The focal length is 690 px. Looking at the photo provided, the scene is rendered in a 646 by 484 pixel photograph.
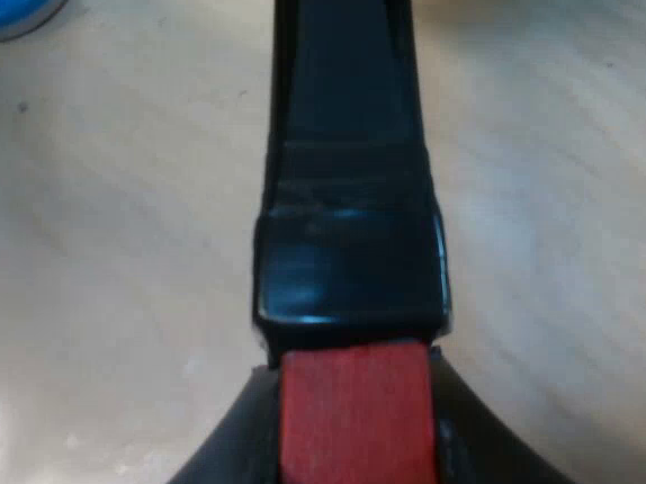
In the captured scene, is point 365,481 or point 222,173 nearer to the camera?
point 365,481

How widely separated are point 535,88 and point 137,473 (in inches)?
6.45

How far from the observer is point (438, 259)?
0.092 meters

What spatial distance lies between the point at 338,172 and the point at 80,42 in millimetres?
178

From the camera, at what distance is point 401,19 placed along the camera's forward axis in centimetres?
10.6

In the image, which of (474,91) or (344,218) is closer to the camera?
(344,218)

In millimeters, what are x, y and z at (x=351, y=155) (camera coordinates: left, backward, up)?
(-4, -97, 12)

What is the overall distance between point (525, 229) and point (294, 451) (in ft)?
0.443

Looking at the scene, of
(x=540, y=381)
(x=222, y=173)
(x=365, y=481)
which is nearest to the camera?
(x=365, y=481)

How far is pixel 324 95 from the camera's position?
101 mm

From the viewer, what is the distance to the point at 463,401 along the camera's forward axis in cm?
9.0

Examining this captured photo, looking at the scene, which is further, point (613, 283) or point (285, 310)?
point (613, 283)

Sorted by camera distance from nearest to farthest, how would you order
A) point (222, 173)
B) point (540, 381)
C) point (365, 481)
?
point (365, 481)
point (540, 381)
point (222, 173)

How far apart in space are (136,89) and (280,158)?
0.150m

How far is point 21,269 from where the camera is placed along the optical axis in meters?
0.213

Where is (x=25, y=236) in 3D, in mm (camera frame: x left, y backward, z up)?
(92, -217, 2)

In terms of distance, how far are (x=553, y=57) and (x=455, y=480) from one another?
17.5 cm

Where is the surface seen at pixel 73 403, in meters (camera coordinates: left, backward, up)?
(0.070, -0.196, -0.045)

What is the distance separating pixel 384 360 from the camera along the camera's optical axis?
8.9cm

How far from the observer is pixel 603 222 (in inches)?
7.84

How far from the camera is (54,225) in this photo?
217 mm

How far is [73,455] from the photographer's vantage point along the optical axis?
0.191 metres

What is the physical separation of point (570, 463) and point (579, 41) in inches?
5.17
